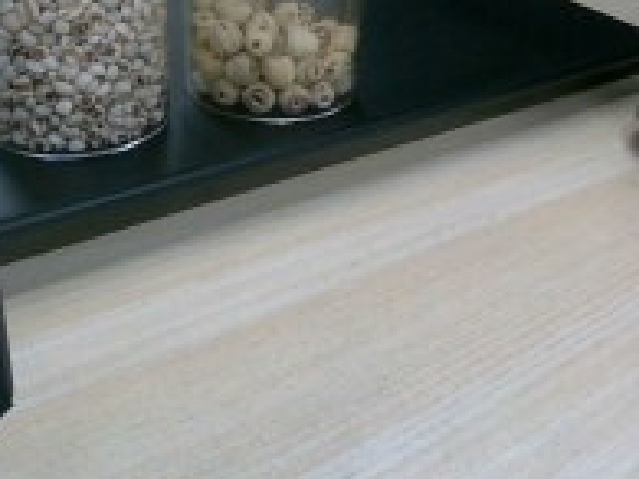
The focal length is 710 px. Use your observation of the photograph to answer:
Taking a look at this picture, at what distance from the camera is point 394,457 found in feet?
0.511

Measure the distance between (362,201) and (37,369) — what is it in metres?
0.114

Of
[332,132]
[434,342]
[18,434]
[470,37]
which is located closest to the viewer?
[18,434]

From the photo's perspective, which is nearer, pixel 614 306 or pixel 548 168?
pixel 614 306

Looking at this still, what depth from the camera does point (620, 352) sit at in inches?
7.50

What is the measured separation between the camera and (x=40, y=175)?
0.701 ft

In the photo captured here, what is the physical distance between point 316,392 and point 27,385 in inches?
2.59

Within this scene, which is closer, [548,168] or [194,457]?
[194,457]

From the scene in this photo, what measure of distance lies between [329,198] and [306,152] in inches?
0.66

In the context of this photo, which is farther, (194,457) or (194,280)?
(194,280)

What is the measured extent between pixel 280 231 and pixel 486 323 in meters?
0.066

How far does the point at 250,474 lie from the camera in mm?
148

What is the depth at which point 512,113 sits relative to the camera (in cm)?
30.1

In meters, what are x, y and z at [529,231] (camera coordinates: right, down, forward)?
(0.067, -0.003, 0.232)

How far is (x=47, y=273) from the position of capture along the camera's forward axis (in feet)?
0.620

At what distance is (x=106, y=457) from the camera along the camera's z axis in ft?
0.482

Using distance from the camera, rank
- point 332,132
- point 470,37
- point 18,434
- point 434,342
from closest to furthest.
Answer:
point 18,434, point 434,342, point 332,132, point 470,37

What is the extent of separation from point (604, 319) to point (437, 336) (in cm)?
5.0

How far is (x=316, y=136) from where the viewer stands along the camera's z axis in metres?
0.237

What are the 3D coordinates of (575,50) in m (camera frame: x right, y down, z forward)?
(0.121, -0.090, 0.341)

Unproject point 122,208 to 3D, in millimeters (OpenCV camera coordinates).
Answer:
(-55, -9, 197)

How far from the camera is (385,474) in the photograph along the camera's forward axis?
0.152m

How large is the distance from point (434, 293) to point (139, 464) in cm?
9.3
